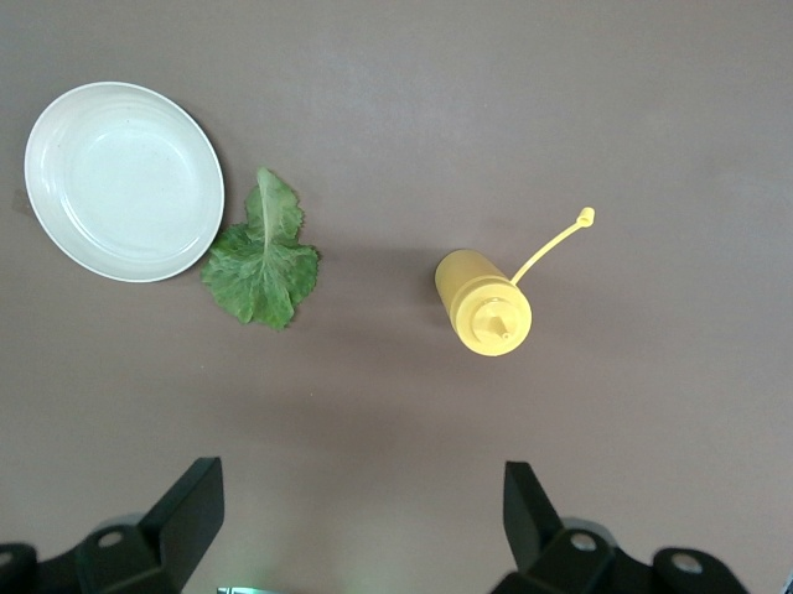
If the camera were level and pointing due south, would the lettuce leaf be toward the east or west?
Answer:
east
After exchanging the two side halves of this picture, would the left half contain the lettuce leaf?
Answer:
no
